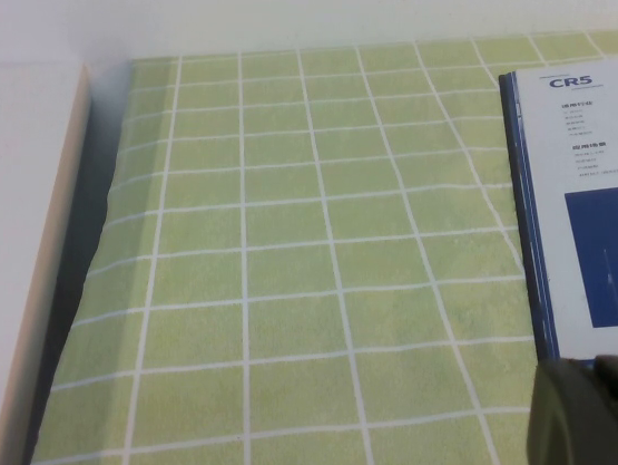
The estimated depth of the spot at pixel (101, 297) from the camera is 14.5 inches.
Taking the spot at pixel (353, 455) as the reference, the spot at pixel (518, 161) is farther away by 6.4 inches.
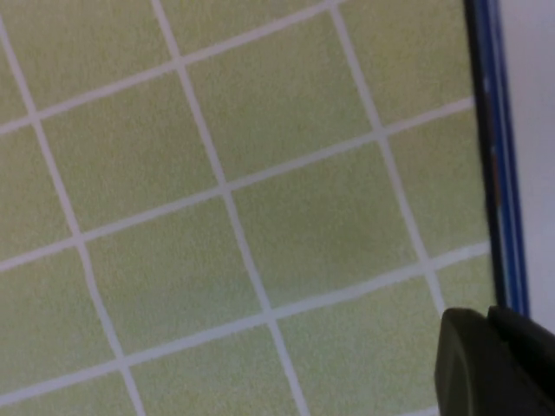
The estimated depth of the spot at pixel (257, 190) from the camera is 7.5 inches.
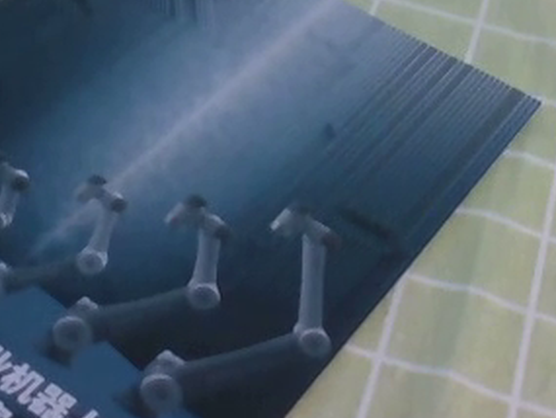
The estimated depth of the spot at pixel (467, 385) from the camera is 15.7 inches.
